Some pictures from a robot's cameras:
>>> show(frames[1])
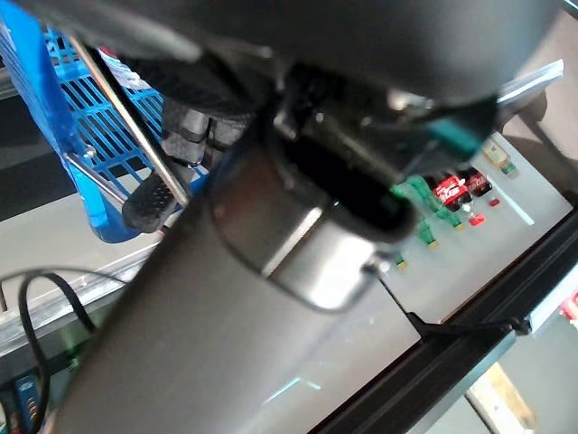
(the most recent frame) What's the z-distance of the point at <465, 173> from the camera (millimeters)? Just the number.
928
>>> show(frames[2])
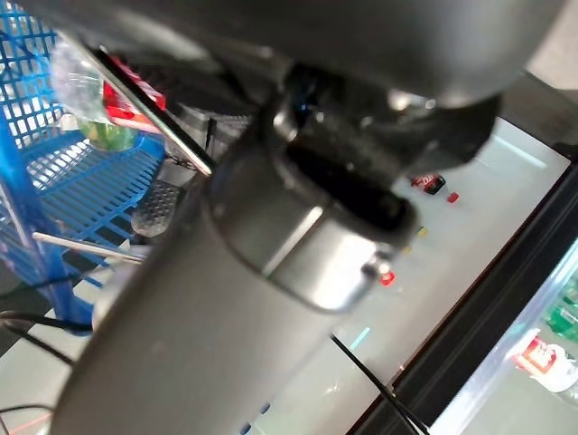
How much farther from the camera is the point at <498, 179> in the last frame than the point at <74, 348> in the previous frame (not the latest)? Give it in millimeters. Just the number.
221
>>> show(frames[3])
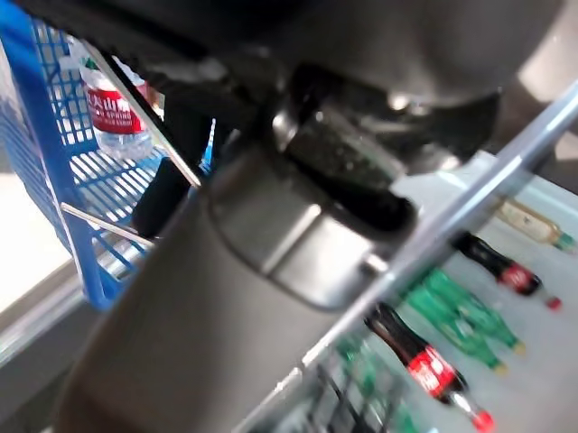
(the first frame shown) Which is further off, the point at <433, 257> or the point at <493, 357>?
point at <433, 257>
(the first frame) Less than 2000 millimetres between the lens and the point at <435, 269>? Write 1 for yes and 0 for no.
1
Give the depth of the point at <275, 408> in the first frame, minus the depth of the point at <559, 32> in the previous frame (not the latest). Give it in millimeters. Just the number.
-126
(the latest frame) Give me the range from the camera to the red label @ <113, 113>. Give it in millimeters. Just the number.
286
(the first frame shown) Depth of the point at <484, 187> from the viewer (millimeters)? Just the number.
909
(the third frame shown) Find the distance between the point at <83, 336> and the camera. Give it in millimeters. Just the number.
662
